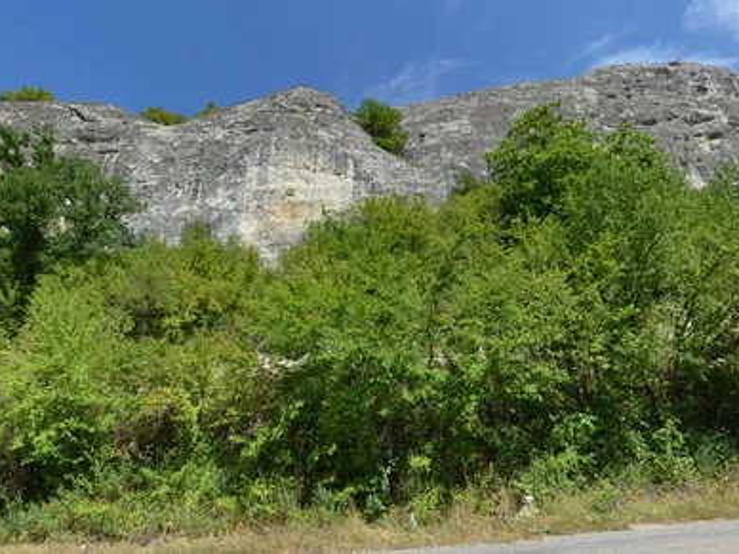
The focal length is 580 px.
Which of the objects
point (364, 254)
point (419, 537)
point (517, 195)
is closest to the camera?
point (419, 537)

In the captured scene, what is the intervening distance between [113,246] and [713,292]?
17.7 meters

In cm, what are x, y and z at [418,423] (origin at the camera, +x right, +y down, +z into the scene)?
(81, 241, 958)

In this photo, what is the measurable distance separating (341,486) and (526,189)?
16.5 metres

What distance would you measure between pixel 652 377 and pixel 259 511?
7171 millimetres

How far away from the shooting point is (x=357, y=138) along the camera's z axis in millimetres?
34562

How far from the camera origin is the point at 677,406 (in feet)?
35.0

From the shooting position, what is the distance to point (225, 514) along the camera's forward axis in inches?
356

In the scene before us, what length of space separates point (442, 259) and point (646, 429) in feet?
15.4

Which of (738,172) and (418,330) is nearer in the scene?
(418,330)

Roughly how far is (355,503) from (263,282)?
7294 millimetres

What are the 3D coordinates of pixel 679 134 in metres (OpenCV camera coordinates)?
(21.62, -9.98, 39.66)

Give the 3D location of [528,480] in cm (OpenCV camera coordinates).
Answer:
(244, 312, 884)

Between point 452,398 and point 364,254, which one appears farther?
point 364,254

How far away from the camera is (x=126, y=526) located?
910 cm

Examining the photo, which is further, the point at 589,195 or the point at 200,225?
the point at 200,225

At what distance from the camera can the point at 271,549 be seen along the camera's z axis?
23.8 ft

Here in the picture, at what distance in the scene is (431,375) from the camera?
8914mm

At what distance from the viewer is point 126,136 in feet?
119

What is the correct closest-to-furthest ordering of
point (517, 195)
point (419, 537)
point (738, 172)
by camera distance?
point (419, 537) → point (738, 172) → point (517, 195)

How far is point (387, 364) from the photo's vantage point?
8772 mm

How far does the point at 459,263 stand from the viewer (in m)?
11.1

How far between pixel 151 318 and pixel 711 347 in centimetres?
1264
